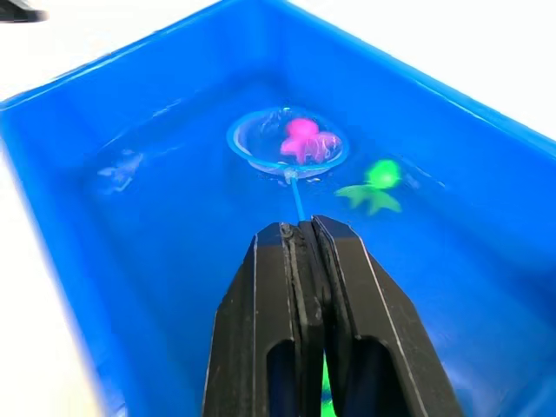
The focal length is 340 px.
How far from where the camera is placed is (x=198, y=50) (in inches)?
9.29

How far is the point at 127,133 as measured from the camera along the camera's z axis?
9.43 inches

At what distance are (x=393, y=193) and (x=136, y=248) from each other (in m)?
0.154

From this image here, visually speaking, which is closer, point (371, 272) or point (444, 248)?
point (371, 272)

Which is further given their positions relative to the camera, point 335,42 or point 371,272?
point 335,42

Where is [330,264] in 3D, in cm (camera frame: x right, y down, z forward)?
(1.1, 1.2, 6.8)

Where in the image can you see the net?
[287, 141]

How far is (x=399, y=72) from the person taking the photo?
0.174m

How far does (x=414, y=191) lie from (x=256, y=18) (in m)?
0.161

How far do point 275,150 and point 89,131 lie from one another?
4.93 inches

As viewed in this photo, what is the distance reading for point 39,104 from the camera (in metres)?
0.201

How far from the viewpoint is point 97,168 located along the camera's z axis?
236mm

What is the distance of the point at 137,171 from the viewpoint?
0.235m

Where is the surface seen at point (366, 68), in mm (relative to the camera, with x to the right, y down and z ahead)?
(49, -77, 188)

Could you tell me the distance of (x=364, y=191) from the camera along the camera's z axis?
0.654 feet

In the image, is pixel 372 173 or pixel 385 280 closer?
pixel 385 280

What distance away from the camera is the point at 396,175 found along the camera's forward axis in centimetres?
20.1

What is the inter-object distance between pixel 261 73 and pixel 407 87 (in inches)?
4.88
